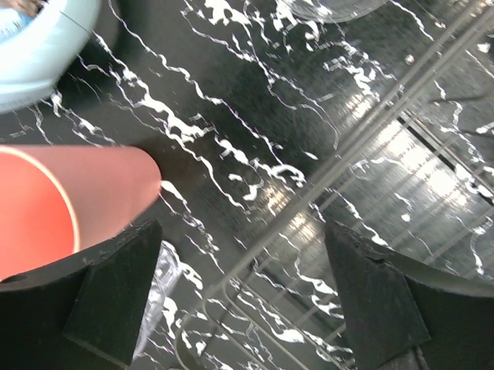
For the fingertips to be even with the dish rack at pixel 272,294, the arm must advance 1.1in.
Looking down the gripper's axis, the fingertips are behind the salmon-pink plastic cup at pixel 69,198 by 0.6in.
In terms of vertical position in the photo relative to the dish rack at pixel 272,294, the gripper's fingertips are further up.
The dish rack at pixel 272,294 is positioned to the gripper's right.
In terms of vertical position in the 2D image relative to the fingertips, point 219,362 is further down.
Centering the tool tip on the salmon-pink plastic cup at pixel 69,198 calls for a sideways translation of 3.6in to the left.
